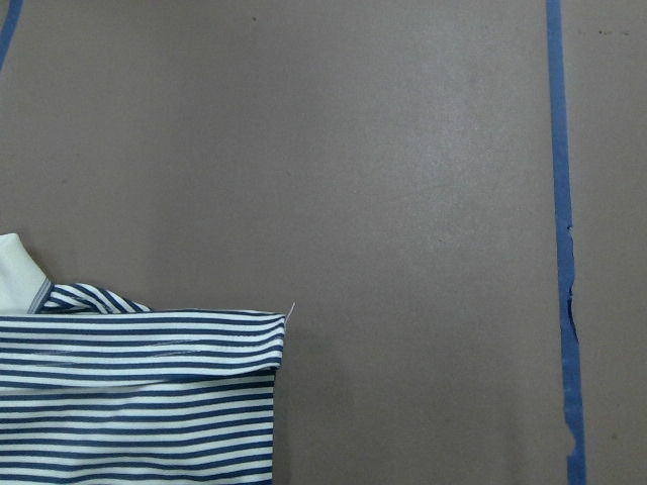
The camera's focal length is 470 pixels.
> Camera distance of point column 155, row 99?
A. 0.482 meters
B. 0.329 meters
B
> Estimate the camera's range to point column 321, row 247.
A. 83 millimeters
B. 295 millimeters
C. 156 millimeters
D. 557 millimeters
B
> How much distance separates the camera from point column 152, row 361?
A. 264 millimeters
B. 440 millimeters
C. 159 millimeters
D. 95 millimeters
A
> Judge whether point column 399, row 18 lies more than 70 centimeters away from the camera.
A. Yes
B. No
B
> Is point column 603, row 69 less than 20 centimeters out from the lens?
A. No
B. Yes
A
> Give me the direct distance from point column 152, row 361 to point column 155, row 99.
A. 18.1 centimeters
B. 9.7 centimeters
A
